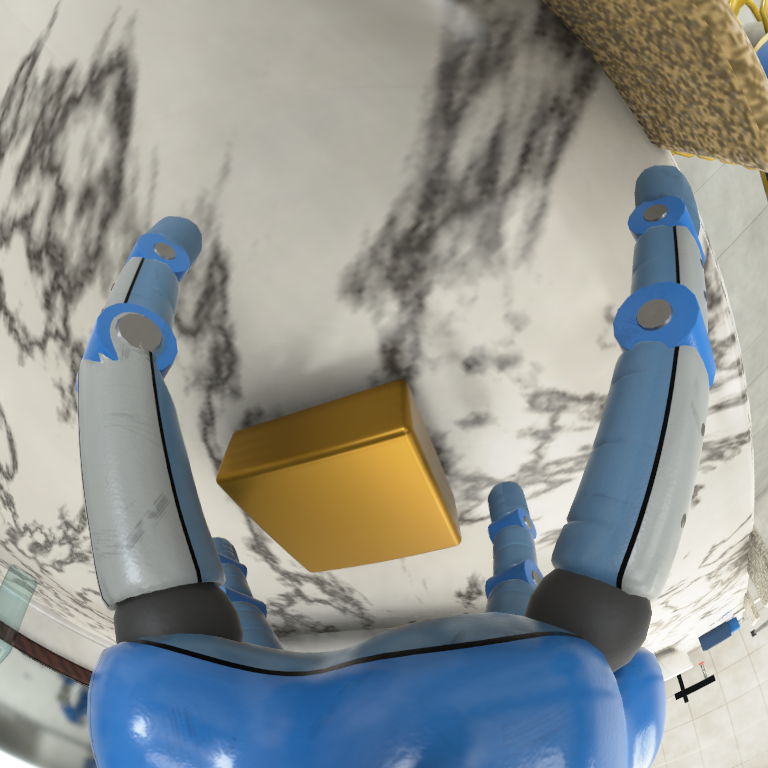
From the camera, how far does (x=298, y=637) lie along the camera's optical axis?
14.97 inches

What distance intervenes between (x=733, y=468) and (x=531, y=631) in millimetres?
389

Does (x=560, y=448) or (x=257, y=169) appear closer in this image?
(x=257, y=169)

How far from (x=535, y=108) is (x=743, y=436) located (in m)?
0.312

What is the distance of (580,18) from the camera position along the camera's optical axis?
0.076m

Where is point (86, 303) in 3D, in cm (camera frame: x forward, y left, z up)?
(14.8, 15.0, 4.1)

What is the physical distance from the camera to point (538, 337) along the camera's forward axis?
16.7 cm

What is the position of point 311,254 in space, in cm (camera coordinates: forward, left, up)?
(14.3, 2.9, 5.1)

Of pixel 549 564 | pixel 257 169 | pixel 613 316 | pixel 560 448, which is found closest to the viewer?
pixel 257 169

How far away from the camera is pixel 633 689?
3.3 cm

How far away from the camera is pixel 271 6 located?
3.28 inches

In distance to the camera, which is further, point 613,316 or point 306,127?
point 613,316

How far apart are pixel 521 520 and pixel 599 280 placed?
0.112 m

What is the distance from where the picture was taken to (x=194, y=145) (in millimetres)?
113

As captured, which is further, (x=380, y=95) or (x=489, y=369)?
(x=489, y=369)

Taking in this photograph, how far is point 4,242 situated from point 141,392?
197 millimetres

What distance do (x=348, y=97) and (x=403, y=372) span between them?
0.120 metres

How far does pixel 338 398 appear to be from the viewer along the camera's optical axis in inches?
7.14

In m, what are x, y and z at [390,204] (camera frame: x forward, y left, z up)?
(0.132, -0.002, 0.068)

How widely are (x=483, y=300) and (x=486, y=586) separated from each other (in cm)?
11.5

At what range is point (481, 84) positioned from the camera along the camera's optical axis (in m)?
0.104

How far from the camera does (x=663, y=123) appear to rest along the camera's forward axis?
92 millimetres

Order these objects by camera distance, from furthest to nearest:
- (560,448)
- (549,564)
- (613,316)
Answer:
(549,564), (560,448), (613,316)
